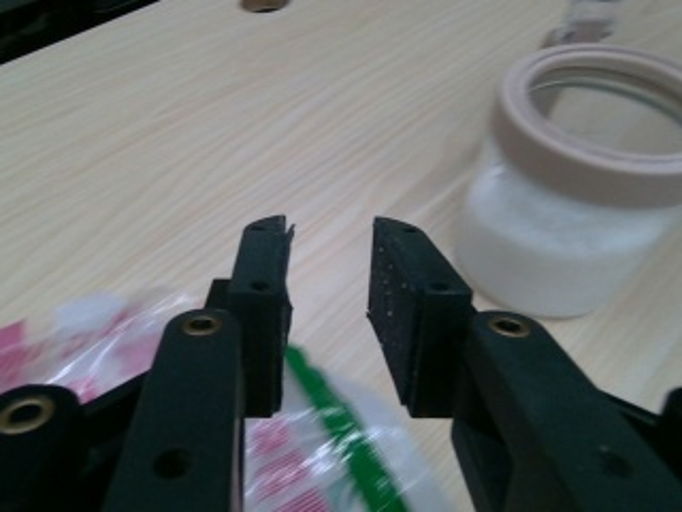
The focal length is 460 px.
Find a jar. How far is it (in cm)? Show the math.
Location: (619, 126)
Opposite edges: (560, 317), (642, 52)
Size in pixels = sqrt((642 - 560)^2 + (317 - 52)^2) = 277 px
Physical size: about 11.3 cm
Depth = focal length * physical size / size in pixels = 460 * 11.3 / 277 = 18.8 cm
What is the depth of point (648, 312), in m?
0.21
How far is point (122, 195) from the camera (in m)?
0.29
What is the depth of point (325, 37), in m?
0.39
